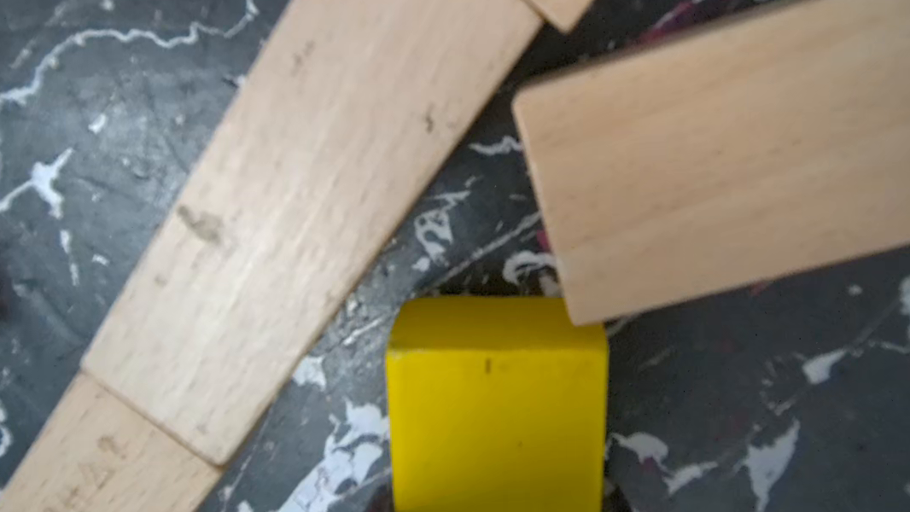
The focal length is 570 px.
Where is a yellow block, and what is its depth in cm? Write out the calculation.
Position in the image: (498, 371)
Opposite edges: (393, 495), (601, 495)
Size in pixels = 601 - 393 = 208 px
Physical size ~ 2.8 cm
Depth = focal length * physical size / size in pixels = 570 * 2.8 / 208 = 7.7 cm
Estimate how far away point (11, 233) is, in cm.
9.2
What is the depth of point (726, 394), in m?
0.091
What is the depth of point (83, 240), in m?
0.092
